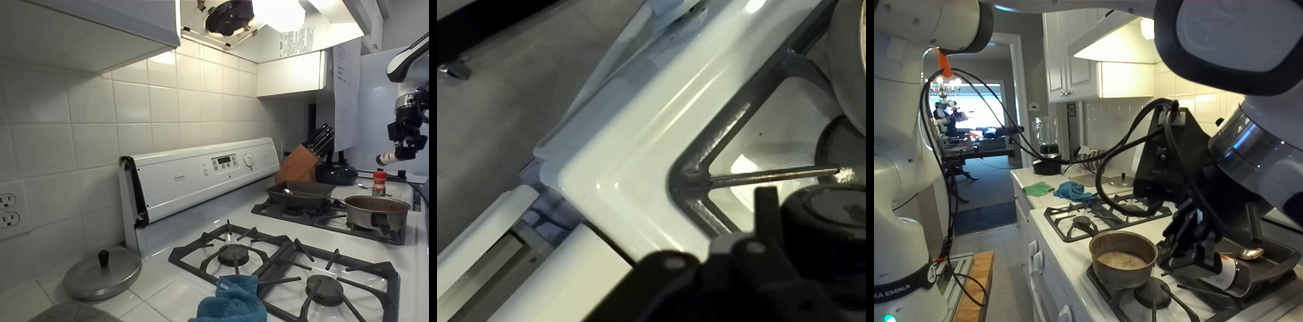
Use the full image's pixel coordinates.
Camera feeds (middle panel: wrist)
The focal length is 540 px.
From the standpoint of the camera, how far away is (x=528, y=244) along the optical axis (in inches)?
16.83

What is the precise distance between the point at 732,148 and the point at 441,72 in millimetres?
970

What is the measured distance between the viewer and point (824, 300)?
0.094 metres

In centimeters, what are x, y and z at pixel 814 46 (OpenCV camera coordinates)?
(11.9, -8.5, 37.8)

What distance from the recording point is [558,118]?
125.3 centimetres

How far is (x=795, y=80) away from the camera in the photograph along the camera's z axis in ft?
1.305

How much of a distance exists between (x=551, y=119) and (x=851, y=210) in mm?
1139

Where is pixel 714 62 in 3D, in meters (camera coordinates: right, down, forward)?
(0.044, -0.068, 0.368)

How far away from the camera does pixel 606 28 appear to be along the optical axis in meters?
1.283

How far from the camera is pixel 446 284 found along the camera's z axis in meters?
0.371

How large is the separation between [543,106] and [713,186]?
3.141ft

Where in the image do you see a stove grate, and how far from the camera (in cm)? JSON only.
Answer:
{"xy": [739, 113], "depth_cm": 36.7}

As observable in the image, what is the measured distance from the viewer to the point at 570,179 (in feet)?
1.112

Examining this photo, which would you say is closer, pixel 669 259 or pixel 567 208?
pixel 669 259

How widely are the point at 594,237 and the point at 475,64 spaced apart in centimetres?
97.5

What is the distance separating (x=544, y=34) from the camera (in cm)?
125.3

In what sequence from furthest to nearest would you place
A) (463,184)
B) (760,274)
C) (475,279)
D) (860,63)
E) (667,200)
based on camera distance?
(463,184) > (475,279) > (667,200) > (860,63) > (760,274)

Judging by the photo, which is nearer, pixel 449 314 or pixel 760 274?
pixel 760 274
